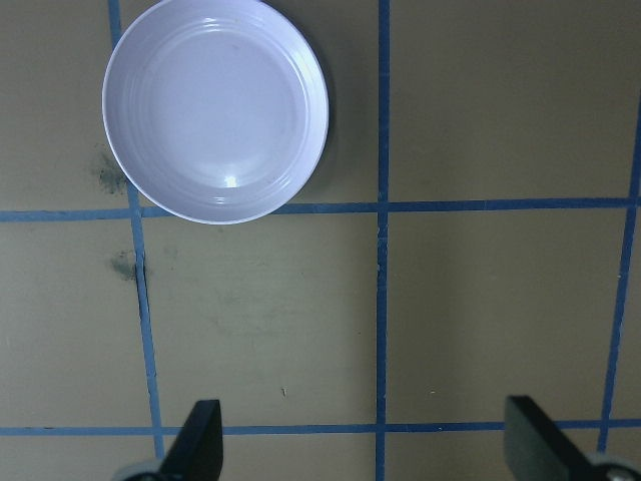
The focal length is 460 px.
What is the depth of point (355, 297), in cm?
46.3
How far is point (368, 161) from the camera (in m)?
0.436
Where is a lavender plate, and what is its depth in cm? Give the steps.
Location: (215, 110)
Endpoints: (102, 112), (329, 112)
Size in the image = 329 - 102 = 227 px
Real size ~ 19.7 cm
Depth = focal length * real size / size in the image = 460 * 19.7 / 227 = 39.9 cm
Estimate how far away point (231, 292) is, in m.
0.463
